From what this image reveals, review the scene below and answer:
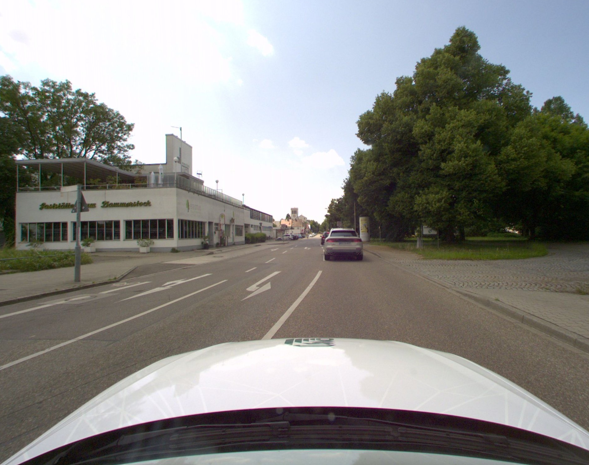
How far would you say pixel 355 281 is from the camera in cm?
882

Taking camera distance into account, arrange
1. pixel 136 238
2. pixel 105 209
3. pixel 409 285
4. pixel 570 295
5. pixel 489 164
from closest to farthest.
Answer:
pixel 570 295 < pixel 409 285 < pixel 489 164 < pixel 105 209 < pixel 136 238

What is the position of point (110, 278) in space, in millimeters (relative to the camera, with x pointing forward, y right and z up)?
(11175, -6630, -1614)

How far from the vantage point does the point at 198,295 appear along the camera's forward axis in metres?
7.60

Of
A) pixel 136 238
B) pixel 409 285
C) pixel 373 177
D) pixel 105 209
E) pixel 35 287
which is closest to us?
pixel 409 285

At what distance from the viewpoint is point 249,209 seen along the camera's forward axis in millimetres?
67617

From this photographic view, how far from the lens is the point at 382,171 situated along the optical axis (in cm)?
2274

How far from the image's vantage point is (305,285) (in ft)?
26.3

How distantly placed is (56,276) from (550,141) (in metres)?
33.2

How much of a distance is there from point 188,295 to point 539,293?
26.5ft

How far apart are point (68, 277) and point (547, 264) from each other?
18.8 meters

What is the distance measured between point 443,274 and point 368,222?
34.7m

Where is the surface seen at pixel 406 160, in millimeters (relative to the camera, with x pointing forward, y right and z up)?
(22278, 8509, 5415)

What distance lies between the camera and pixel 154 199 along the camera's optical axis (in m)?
23.0

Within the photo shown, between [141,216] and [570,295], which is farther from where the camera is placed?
[141,216]

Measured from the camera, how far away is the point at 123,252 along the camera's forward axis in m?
22.7

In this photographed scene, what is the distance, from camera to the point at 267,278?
9.56 metres

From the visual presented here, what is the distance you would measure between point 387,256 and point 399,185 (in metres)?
7.08

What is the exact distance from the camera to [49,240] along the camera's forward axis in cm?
2722

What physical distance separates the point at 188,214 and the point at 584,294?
79.8ft

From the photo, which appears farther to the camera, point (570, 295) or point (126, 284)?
point (126, 284)

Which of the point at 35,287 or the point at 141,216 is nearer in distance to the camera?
the point at 35,287

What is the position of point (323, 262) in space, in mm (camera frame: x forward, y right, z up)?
(14449, 1400, -1410)
